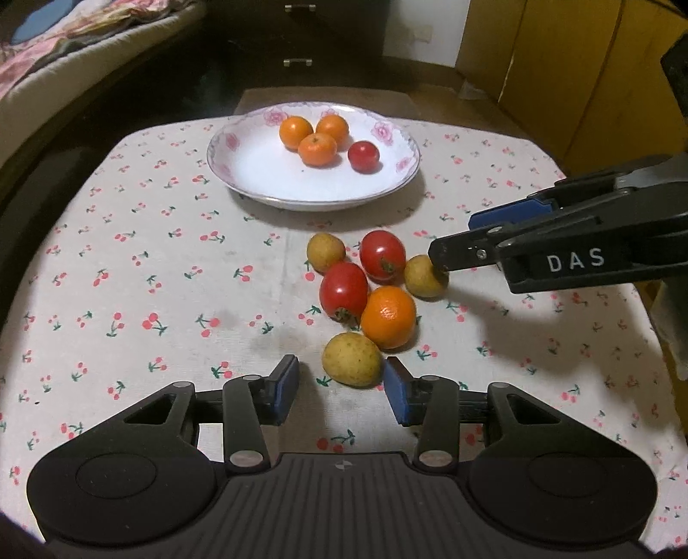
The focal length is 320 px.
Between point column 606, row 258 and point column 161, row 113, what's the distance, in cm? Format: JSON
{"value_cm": 72.0}
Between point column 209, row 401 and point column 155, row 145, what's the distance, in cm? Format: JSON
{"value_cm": 33.9}
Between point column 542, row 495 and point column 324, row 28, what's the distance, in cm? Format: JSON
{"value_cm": 110.9}
